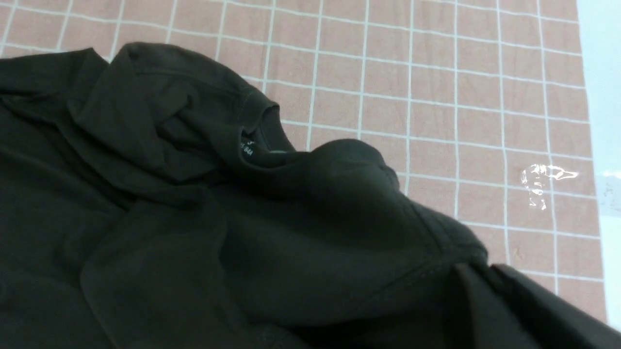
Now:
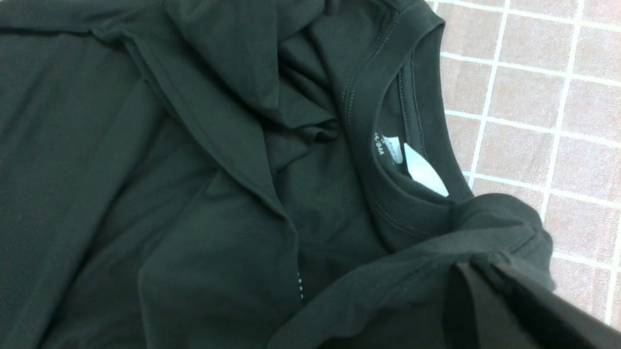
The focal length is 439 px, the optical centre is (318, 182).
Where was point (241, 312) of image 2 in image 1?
out of view
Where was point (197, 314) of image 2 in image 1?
out of view
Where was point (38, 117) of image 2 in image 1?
out of view
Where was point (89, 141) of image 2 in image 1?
out of view
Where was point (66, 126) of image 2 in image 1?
out of view
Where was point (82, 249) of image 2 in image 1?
out of view
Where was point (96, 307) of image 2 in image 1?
out of view
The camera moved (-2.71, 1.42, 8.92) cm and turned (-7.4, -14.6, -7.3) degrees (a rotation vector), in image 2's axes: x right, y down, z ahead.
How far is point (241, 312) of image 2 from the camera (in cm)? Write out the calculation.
In image 1: out of view, so can't triangulate
Depth ≈ 26.8 cm
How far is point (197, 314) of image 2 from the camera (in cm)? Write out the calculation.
In image 1: out of view, so can't triangulate
Depth ≈ 26.6 cm
